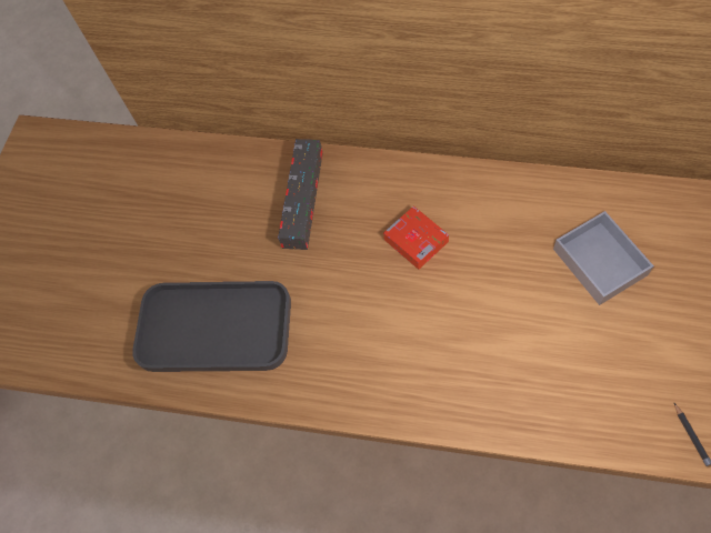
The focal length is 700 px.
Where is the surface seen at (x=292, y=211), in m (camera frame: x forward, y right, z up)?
(1.204, -0.106, 0.093)

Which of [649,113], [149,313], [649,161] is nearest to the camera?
[149,313]

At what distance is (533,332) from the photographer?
3.627 ft

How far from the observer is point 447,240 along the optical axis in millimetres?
1181

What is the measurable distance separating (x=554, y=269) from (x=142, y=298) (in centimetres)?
68.2

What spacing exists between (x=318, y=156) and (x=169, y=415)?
3.193 ft

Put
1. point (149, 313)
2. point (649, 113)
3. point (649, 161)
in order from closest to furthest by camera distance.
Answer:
point (149, 313) < point (649, 113) < point (649, 161)

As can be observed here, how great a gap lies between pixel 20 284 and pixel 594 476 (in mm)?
1352

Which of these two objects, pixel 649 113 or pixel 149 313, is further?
pixel 649 113

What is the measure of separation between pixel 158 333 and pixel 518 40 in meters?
0.878

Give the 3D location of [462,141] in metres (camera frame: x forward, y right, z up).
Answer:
(1.704, 0.261, 0.305)

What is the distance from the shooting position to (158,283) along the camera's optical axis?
1189mm

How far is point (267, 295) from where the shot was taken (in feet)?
3.866

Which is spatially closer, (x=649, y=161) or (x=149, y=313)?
(x=149, y=313)

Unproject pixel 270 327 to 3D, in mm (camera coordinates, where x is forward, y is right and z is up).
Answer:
(1152, -137, -98)

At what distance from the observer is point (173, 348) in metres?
1.153

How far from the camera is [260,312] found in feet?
3.825

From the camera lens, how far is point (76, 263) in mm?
1246

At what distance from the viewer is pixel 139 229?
4.151ft

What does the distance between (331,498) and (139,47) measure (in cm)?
116.2

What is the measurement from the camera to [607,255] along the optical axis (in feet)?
3.770

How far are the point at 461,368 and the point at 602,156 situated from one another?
0.822 metres
